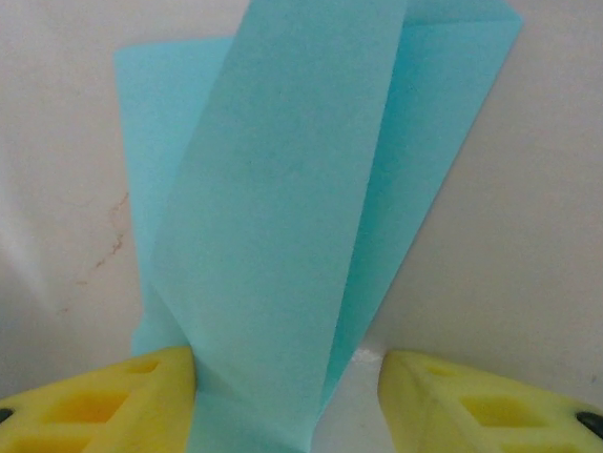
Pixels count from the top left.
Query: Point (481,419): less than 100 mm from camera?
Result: yes
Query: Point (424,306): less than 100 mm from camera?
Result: yes
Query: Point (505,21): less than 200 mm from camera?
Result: yes
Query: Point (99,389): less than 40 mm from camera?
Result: no
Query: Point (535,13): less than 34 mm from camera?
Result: no
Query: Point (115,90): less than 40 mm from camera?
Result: no
